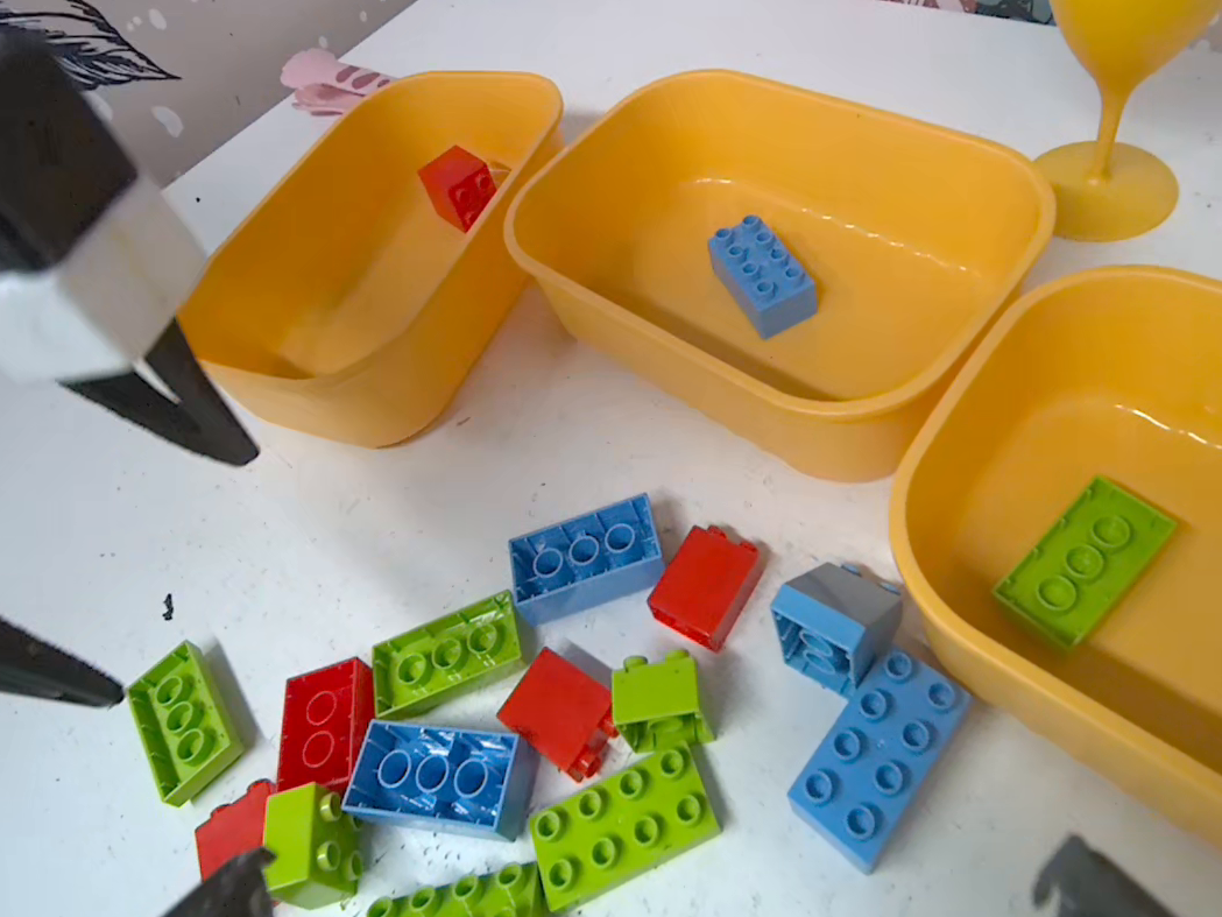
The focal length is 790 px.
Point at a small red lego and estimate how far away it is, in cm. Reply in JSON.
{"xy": [332, 695], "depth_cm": 32.2}
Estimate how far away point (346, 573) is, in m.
0.382
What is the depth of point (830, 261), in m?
0.422
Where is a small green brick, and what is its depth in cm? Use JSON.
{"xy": [1101, 544], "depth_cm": 28.8}
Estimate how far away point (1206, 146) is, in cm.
41.2
